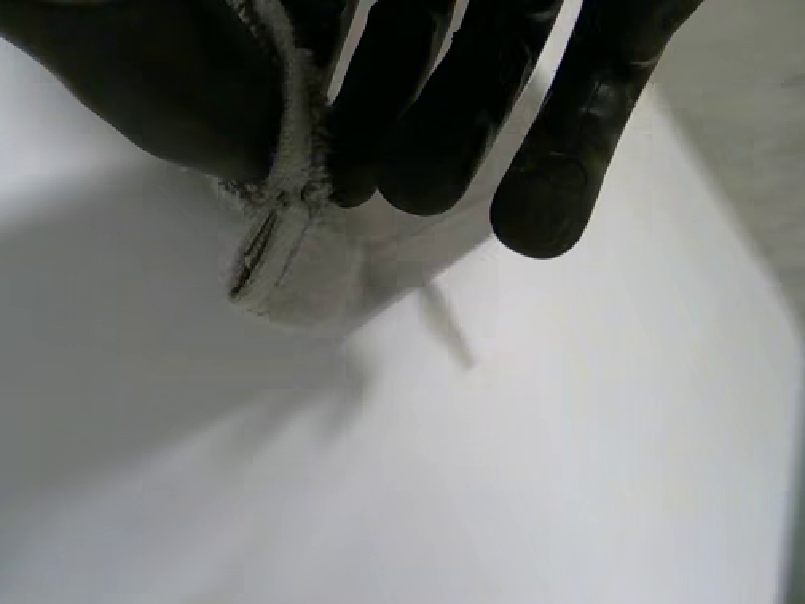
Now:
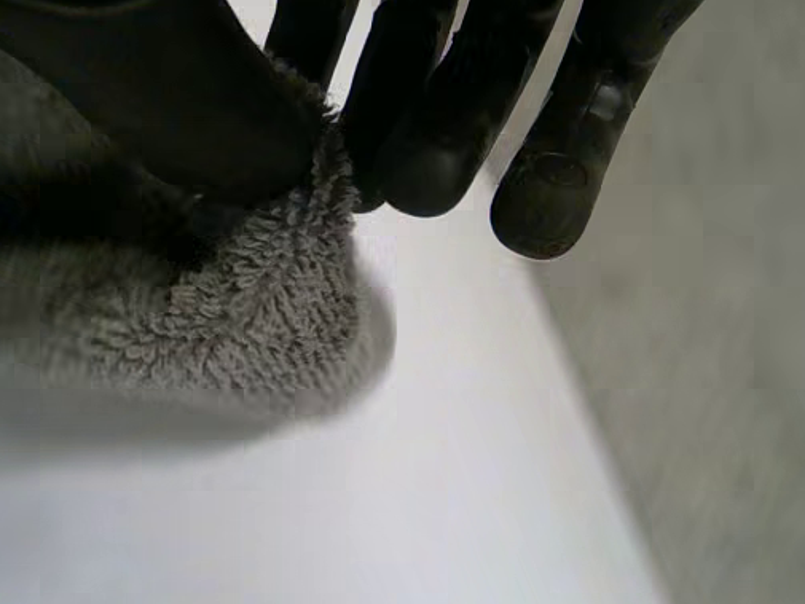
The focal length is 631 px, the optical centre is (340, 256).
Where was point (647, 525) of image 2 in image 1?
[707, 165]
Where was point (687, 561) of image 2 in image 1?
[750, 188]
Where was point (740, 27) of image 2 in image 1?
out of view
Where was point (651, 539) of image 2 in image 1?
[712, 177]
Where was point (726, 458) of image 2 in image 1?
[776, 74]
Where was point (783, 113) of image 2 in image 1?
out of view
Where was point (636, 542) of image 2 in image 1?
[693, 175]
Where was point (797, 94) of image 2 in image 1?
out of view
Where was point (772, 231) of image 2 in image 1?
out of view
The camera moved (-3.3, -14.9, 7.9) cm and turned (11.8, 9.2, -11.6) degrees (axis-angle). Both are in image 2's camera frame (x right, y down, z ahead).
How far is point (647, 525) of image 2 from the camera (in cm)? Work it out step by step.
Same point in image 1: (707, 165)
Lens distortion: small
With the camera's turn undone = (707, 165) rotated by (-11.8, -9.2, 11.6) degrees = (580, 357)
Shift in y = 357 − 525 = -168 px
Pixels from centre = 357 − 256 = 101 px
Depth = (focal length × move down − pixels from centre × move ahead) ÷ shift = (631 × (-14.9) − 101 × 7.9) ÷ (-168) = (-9401.9 − 797.9) ÷ (-168) = -10199.8 ÷ (-168) = 60.7 cm
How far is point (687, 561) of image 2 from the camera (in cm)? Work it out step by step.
Same point in image 1: (750, 188)
Lens distortion: small
With the camera's turn undone = (750, 188) rotated by (-11.8, -9.2, 11.6) degrees = (615, 386)
Shift in y = 386 − 561 = -175 px
Pixels from centre = 386 − 256 = 130 px
Depth = (focal length × move down − pixels from centre × move ahead) ÷ shift = (631 × (-14.9) − 130 × 7.9) ÷ (-175) = (-9401.9 − 1027) ÷ (-175) = -10428.9 ÷ (-175) = 59.6 cm
